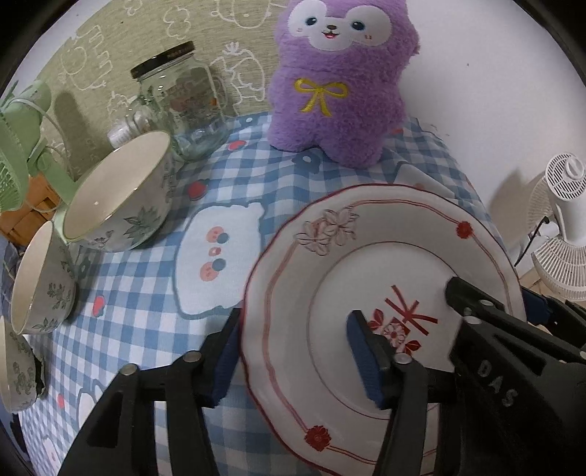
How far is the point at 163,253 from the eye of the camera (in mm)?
169

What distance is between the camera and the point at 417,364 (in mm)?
69

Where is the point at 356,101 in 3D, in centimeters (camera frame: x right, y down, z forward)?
(4.8, -12.1, 14.2)

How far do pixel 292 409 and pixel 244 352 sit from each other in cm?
3.5

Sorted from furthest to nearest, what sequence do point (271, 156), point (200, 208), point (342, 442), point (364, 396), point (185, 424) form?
1. point (271, 156)
2. point (200, 208)
3. point (364, 396)
4. point (342, 442)
5. point (185, 424)

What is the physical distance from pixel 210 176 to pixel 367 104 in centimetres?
16.3

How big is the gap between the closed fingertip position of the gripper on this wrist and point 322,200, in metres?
0.071

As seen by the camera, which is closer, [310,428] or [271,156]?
[310,428]

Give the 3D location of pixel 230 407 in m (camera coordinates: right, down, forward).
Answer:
(-0.039, 0.091, 0.109)

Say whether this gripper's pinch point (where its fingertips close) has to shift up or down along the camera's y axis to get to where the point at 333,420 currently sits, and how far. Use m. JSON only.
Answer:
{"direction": "down", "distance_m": 0.045}

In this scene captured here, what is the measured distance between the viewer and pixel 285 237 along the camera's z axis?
12.6 cm

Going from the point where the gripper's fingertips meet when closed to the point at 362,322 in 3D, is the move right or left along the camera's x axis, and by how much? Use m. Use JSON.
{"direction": "right", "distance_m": 0.033}

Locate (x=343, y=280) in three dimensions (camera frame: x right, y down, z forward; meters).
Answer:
(0.029, 0.015, 0.136)

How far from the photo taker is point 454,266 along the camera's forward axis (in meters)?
0.128

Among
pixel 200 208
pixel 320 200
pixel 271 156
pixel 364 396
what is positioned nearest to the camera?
pixel 364 396

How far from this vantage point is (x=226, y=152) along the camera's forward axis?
0.229m

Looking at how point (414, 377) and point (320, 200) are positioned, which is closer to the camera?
point (414, 377)

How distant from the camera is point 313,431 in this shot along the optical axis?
78mm

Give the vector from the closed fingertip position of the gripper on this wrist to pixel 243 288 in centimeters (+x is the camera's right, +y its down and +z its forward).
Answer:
(-3.5, -1.3, 1.6)

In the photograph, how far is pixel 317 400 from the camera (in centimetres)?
9.5

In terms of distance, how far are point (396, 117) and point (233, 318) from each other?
0.650 feet

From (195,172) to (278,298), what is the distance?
18.2 cm

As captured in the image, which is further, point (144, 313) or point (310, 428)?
point (144, 313)

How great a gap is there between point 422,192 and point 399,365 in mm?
118

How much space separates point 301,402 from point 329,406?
0.017m

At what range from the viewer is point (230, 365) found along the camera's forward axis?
0.089 meters

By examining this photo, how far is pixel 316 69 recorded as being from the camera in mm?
131
